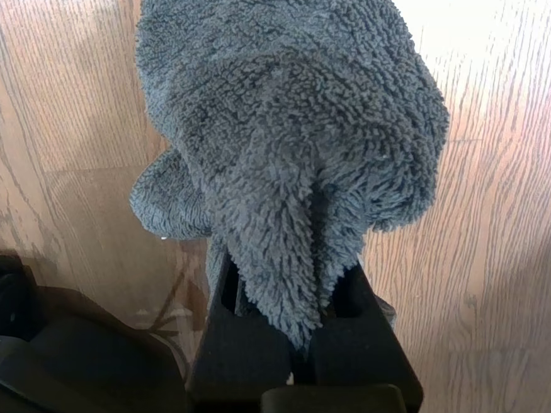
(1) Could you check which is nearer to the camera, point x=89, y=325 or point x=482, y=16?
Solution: Point x=482, y=16.
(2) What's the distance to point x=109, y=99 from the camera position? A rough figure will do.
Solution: Approximately 17 inches.
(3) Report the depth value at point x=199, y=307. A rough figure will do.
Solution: Roughly 22 inches from the viewpoint.
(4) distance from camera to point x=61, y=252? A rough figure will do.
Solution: Depth: 20 inches.
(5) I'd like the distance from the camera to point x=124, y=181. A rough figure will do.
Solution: It's about 19 inches away.
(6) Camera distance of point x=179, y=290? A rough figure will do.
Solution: Around 21 inches.
